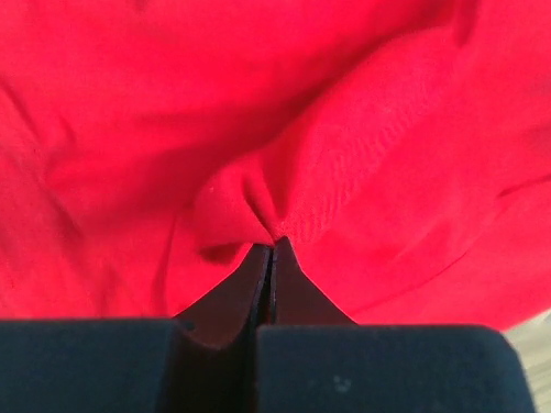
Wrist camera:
**Question:** Guess how far point (178,185) is from the lens. Round it.
**Answer:** 0.18 metres

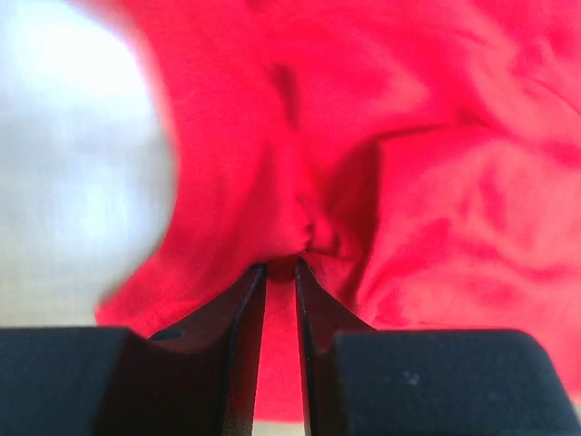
**Question:** Guess how far point (275,253) is from the lens. Round it.
**Answer:** 0.14 metres

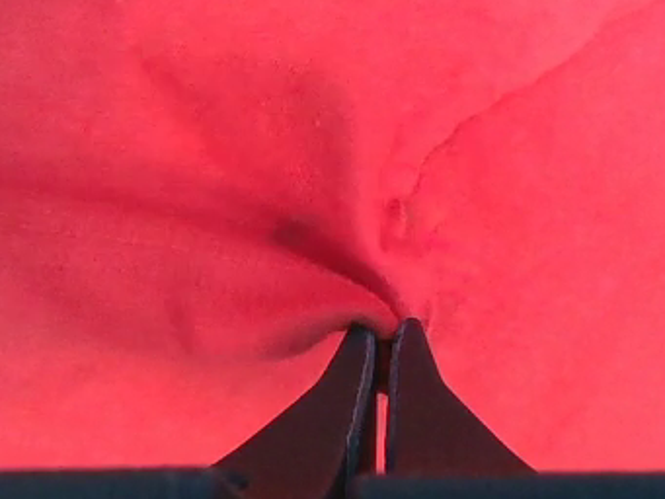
**Question:** Guess how far point (309,38) is from the lens. Round it.
**Answer:** 0.16 metres

